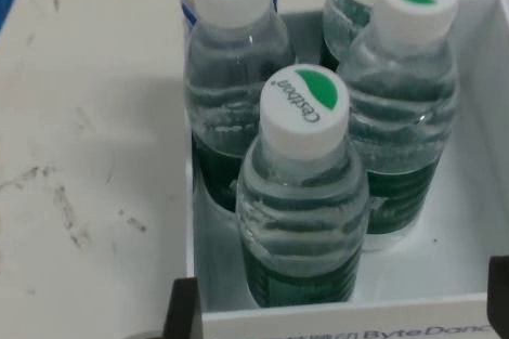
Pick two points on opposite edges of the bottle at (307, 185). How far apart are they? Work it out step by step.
True size ≈ 5.2 cm
Edge pixels: (238, 185), (366, 185)
Size in pixels = 366 - 238 = 128 px
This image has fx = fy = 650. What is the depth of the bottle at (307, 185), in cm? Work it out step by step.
Distance from the camera = focal length × true size / size in pixels = 650 × 5.2 / 128 = 26.4 cm
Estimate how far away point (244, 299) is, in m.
0.391
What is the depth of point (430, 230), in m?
0.408
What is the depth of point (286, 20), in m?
0.403
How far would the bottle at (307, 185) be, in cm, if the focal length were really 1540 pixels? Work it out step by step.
Distance from the camera = focal length × true size / size in pixels = 1540 × 5.2 / 128 = 62.6 cm
